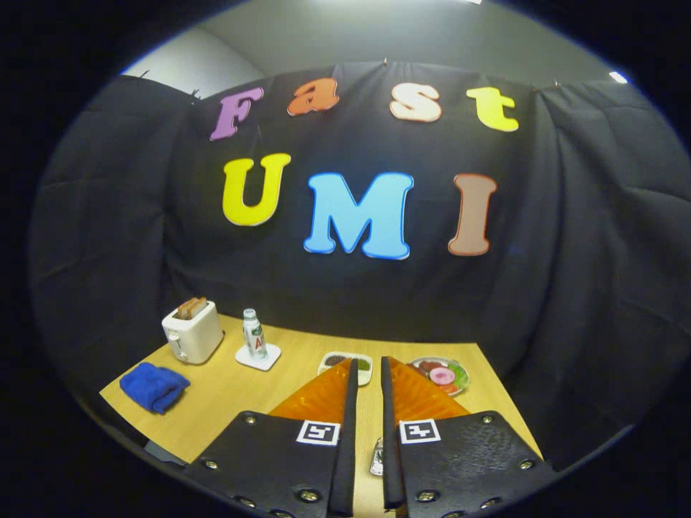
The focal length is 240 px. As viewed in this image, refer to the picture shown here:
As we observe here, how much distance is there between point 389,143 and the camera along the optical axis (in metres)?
0.632

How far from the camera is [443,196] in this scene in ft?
2.070

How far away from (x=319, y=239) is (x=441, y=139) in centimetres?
52.6

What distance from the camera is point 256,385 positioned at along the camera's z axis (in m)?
0.520

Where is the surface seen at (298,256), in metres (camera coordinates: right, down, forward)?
(-0.156, -0.010, 0.767)

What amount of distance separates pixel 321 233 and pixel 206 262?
54.3 centimetres

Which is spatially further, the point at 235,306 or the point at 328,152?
the point at 235,306

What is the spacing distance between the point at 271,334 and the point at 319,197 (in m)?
0.567

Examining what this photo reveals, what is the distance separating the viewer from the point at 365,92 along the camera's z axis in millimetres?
607

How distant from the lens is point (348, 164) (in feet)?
2.212

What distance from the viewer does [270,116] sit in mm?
702

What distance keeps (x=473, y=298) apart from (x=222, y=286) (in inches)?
37.47

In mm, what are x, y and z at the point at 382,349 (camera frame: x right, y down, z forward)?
(117, 342, 720)

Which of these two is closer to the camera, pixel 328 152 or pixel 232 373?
pixel 232 373

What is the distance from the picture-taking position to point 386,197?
26.09 inches

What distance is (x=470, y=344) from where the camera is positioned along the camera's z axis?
0.712 metres

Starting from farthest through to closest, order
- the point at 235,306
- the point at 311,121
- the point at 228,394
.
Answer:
1. the point at 235,306
2. the point at 311,121
3. the point at 228,394

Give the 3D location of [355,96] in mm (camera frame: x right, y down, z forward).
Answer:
(11, -633, 619)

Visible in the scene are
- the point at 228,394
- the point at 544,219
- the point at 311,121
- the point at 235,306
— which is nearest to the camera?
the point at 228,394

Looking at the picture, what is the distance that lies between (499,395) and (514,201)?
67.3cm

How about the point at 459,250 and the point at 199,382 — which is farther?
the point at 459,250

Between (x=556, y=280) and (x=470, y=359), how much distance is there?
0.429 metres

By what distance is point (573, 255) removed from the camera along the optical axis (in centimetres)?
48.2
